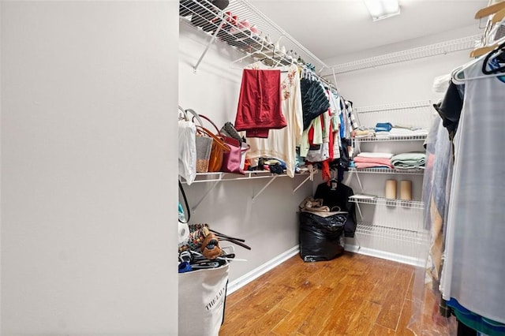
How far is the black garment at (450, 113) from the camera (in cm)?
108.8
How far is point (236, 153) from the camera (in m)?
1.502
